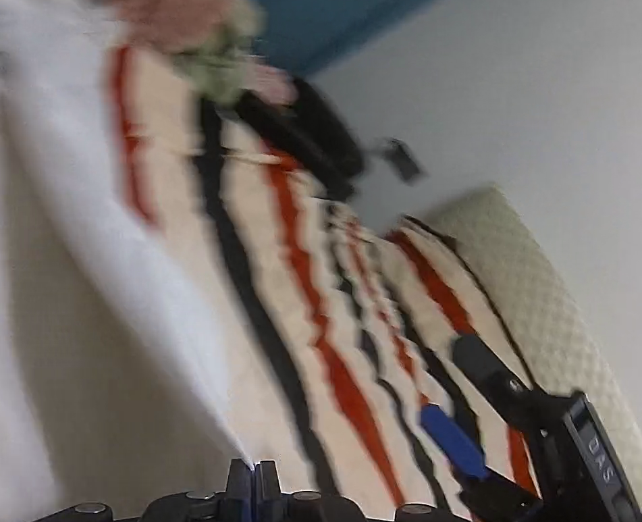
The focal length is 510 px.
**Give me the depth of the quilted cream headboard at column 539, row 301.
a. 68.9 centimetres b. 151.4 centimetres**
b. 151.4 centimetres

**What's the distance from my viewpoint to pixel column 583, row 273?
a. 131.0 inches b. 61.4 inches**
b. 61.4 inches

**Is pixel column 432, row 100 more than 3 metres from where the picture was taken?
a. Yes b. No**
b. No

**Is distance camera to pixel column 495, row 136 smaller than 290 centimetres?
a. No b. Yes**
b. Yes

